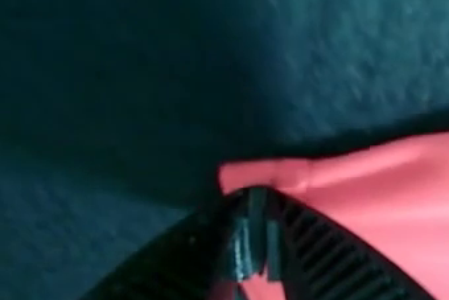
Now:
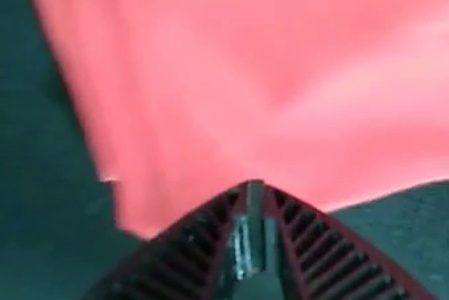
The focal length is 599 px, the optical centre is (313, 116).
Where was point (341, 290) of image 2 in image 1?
on the gripper
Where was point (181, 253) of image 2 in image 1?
on the gripper
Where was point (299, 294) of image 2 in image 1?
on the gripper
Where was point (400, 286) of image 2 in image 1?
on the gripper
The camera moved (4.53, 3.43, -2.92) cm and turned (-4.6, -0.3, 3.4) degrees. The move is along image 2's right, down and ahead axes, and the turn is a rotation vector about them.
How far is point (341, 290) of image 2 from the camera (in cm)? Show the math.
Same point in image 1: it moves with the camera, so can't triangulate
Depth ~ 9.6 cm
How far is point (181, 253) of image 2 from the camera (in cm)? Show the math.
Same point in image 1: it moves with the camera, so can't triangulate
Depth ~ 10.4 cm
